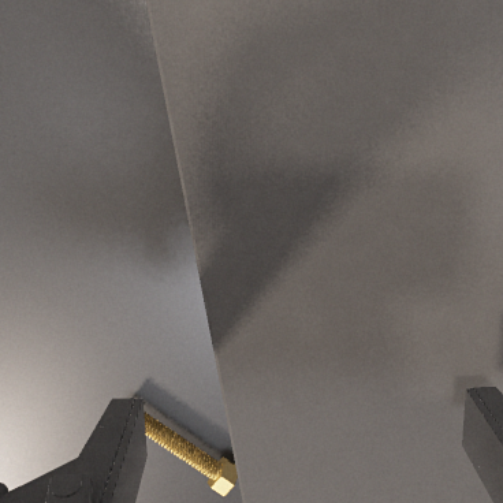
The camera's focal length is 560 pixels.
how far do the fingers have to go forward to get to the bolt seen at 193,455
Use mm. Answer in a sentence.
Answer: The forward offset of the bolt seen at 193,455 from the gripper's fingertips along the gripper's axis is 51 mm.
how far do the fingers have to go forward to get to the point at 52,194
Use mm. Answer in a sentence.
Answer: The forward offset of the point at 52,194 from the gripper's fingertips along the gripper's axis is 58 mm.
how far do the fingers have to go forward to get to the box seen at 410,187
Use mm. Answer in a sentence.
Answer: The forward offset of the box seen at 410,187 from the gripper's fingertips along the gripper's axis is 10 mm.
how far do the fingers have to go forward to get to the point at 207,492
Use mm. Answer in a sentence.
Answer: The forward offset of the point at 207,492 from the gripper's fingertips along the gripper's axis is 57 mm.
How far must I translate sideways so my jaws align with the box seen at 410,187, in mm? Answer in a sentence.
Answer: To be in line with the box seen at 410,187, the fingertips should slide 23 mm right.
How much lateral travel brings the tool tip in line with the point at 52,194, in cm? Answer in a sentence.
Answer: The TCP must translate sideways to align with the point at 52,194, by 7.1 cm left.
